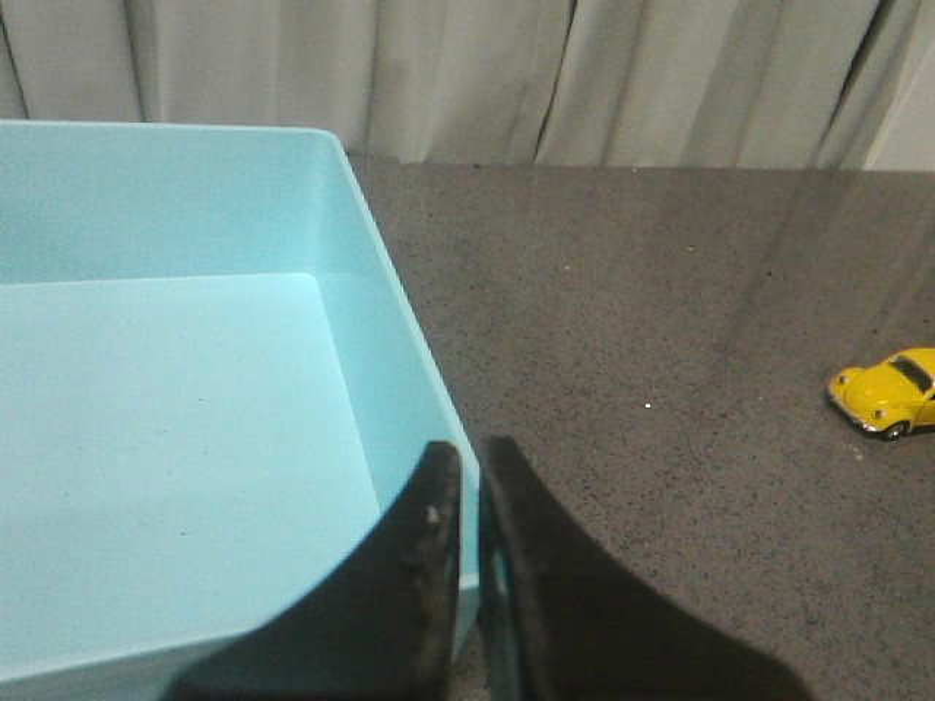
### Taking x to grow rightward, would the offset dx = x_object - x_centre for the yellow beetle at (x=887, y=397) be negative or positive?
Positive

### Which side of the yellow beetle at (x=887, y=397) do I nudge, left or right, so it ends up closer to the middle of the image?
Right

